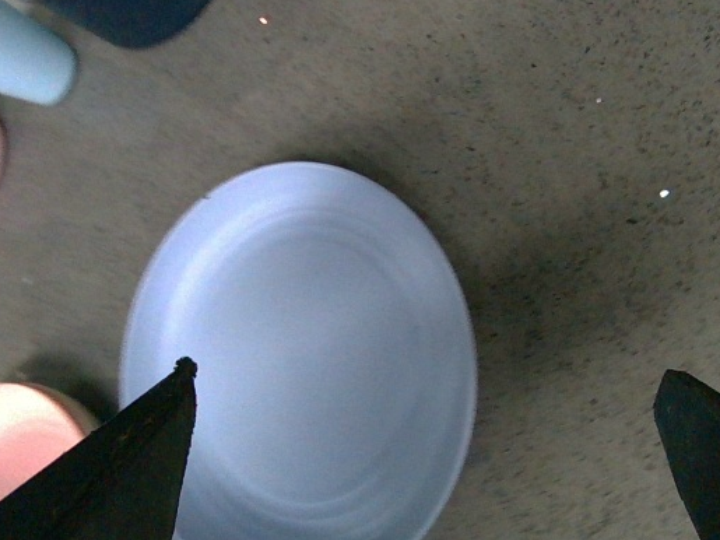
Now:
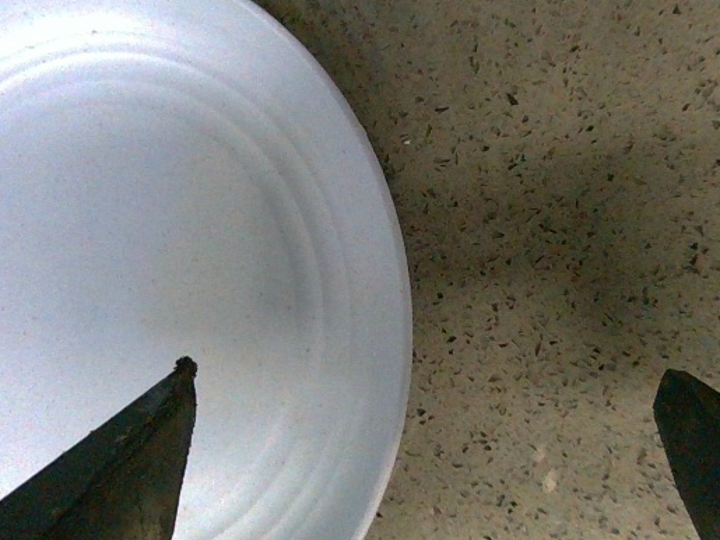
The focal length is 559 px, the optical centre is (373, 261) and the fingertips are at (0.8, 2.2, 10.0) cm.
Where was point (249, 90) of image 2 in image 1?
[339, 208]
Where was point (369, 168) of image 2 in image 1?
[414, 218]
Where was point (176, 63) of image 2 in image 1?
[297, 212]
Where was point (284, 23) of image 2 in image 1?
[345, 169]
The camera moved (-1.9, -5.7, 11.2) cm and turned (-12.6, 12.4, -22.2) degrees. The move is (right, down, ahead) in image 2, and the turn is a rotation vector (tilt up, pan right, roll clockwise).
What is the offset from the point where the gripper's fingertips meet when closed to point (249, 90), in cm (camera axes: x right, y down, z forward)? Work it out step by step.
Same point in image 1: (339, 208)
Lens distortion: small
With the camera's turn undone = (339, 208) rotated by (12.6, -12.4, 22.2) degrees = (262, 43)
Parallax in y = 43 − 90 = -47 px
Pixels from centre = 43 − 261 = -218 px
Depth = (focal length × move down − pixels from centre × move ahead) / parallax = (559 × (-5.7) − (-218) × 11.2) / (-47) = (-3186.3 − (-2441.6)) / (-47) = -744.7 / (-47) = 15.8 cm
Right of the camera = (x − centre x) × depth / focal length = (249 − 373) × 15.8 / 559 = -3.5 cm
Down from the camera = (y − centre y) × depth / focal length = (90 − 261) × 15.8 / 559 = -4.8 cm
From the fingertips = (right, down, depth) − fingertips = (-3.5, -4.8, 15.8) − (0.8, 2.2, 10.0) = (-4.3, -7.0, 5.8) cm
Is that point where the fingertips would close? no
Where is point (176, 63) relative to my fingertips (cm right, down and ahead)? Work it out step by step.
Same point in image 1: (297, 212)
Lens distortion: small
With the camera's turn undone = (297, 212) rotated by (12.6, -12.4, 22.2) degrees = (216, 27)
Parallax in x = 216 − 176 = 40 px
Pixels from centre = 216 − 373 = -157 px
Depth = (focal length × move right − pixels from centre × move ahead) / parallax = (559 × (-1.9) − (-157) × 11.2) / 40 = (-1062.1 − (-1758.4)) / 40 = 696.3 / 40 = 17.4 cm
Right of the camera = (x − centre x) × depth / focal length = (176 − 373) × 17.4 / 559 = -6.1 cm
Down from the camera = (y − centre y) × depth / focal length = (63 − 261) × 17.4 / 559 = -6.2 cm
From the fingertips = (right, down, depth) − fingertips = (-6.1, -6.2, 17.4) − (0.8, 2.2, 10.0) = (-6.9, -8.4, 7.4) cm
Is that point where the fingertips would close? no
